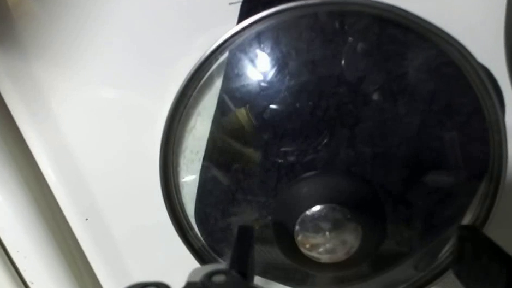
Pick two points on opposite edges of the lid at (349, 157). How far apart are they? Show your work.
Real span: about 19.1 cm
Endpoints: (184, 82), (486, 220)
Span in the image = sqrt((486 - 184)^2 + (220 - 82)^2) = 332 px
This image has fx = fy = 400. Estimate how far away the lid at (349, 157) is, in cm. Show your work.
Distance = focal length * real span / span in the image = 400 * 19.1 / 332 = 23.0 cm
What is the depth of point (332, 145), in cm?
22.1
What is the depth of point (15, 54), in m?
0.21
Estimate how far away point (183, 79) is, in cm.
21.4
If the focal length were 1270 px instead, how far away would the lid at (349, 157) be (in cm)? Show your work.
Distance = focal length * real span / span in the image = 1270 * 19.1 / 332 = 73.1 cm
